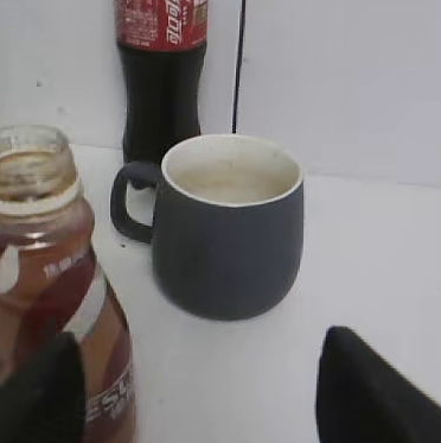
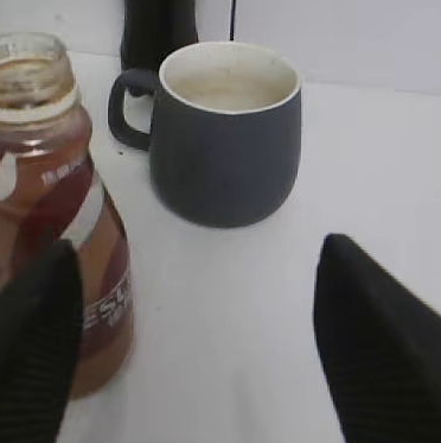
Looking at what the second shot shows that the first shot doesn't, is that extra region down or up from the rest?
down
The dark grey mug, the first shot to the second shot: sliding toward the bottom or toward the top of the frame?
toward the top
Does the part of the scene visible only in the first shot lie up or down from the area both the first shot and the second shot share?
up
